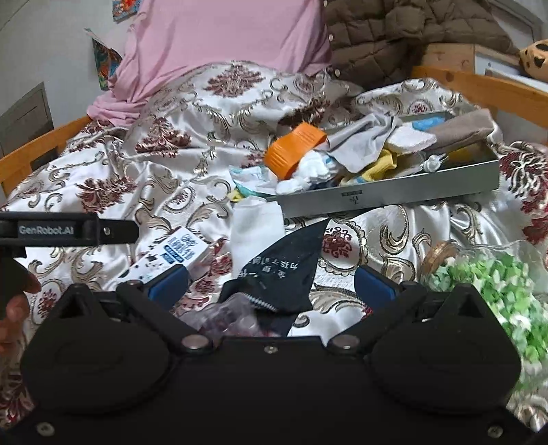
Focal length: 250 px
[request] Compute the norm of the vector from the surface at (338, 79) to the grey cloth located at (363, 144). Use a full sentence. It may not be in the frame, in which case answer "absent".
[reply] The direct distance between the surface at (338, 79) and the grey cloth located at (363, 144) works out to 0.541m.
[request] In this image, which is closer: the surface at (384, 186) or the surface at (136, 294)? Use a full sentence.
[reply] Between the surface at (136, 294) and the surface at (384, 186), the nearer to the camera turns out to be the surface at (136, 294).
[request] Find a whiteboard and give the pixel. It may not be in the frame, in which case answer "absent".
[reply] absent
